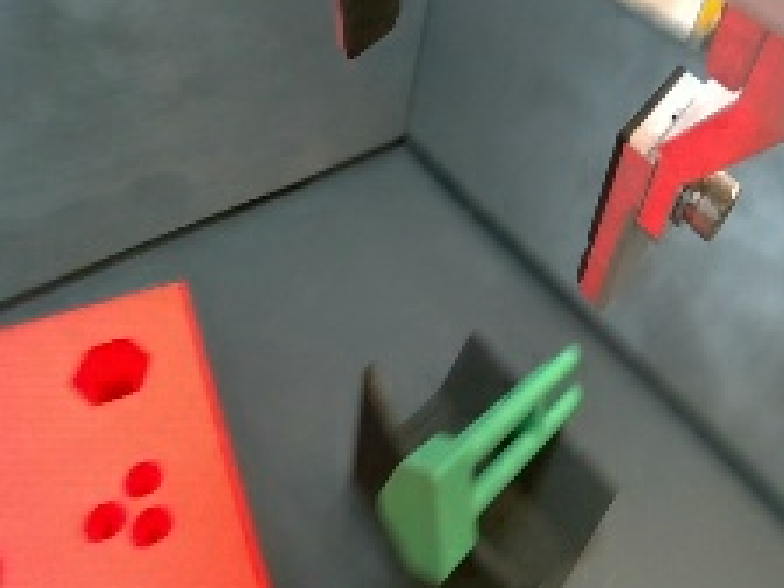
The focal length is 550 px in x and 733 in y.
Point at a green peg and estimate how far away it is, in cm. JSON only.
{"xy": [432, 509], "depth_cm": 23.8}
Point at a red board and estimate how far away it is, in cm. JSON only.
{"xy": [127, 554], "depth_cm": 23.7}
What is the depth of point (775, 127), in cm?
8.5
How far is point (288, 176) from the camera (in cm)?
48.5
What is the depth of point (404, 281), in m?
0.452
